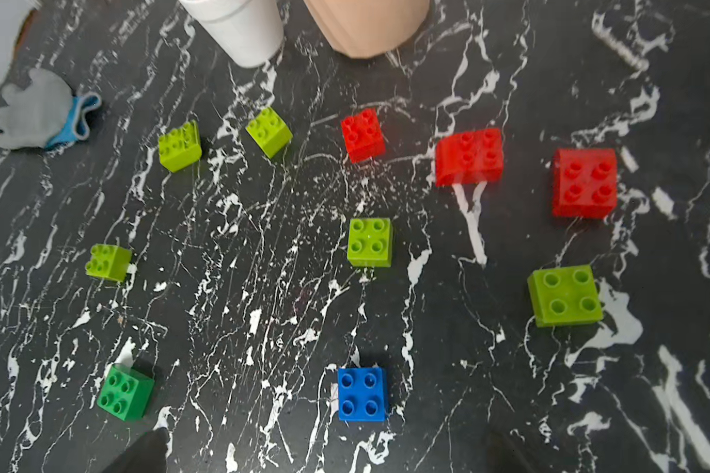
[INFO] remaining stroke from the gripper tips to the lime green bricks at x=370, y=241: 18 centimeters
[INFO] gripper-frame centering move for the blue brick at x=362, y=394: right 2 centimeters; down 10 centimeters
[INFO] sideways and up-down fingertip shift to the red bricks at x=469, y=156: right 10 centimeters; up 3 centimeters
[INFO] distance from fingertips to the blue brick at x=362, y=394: 15 centimeters
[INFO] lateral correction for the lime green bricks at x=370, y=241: right 3 centimeters
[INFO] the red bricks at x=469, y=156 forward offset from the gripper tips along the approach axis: 20 centimeters
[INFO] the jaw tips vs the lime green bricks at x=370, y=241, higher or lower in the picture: lower
